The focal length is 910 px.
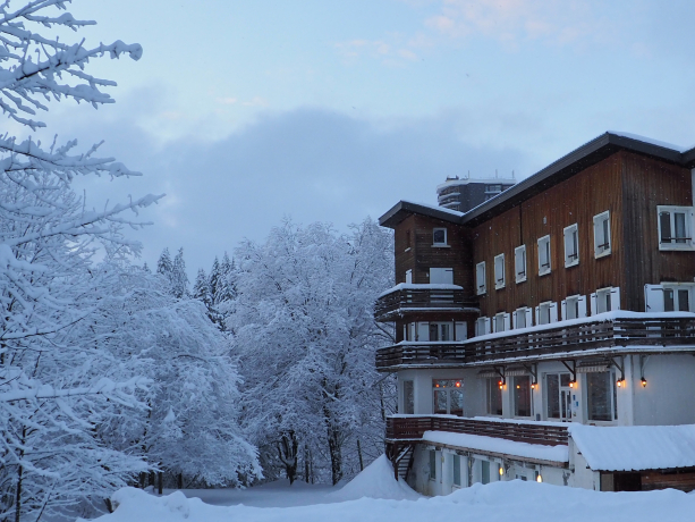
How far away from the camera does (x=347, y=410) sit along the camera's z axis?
1954 inches

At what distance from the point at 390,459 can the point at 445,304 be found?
7982 millimetres

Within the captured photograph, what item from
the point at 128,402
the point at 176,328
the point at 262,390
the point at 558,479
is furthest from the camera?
the point at 262,390

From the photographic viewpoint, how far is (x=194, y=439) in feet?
128

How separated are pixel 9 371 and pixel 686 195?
1098 inches

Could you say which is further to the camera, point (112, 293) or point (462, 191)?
point (462, 191)

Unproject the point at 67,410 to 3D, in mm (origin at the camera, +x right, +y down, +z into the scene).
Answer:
(-1695, 910, 5797)

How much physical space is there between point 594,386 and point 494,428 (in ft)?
13.3

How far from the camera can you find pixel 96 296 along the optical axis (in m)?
28.3

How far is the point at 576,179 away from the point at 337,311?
1984 cm

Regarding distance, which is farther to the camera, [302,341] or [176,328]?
[302,341]

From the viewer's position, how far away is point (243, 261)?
5435 centimetres

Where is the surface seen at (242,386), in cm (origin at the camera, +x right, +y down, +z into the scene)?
(-577, 695, 5159)

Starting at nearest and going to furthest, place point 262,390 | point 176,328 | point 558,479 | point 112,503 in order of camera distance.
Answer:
point 112,503 → point 558,479 → point 176,328 → point 262,390

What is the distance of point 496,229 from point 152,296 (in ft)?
52.9

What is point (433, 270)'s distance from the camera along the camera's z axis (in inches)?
1807

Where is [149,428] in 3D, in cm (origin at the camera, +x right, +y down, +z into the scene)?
(-774, 659, 3706)

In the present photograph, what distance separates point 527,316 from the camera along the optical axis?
39.1m

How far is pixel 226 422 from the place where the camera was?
1618 inches

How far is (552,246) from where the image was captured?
36498mm

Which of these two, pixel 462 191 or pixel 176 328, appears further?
pixel 462 191

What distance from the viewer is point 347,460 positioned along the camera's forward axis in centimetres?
6064

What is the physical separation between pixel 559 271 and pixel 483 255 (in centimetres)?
927
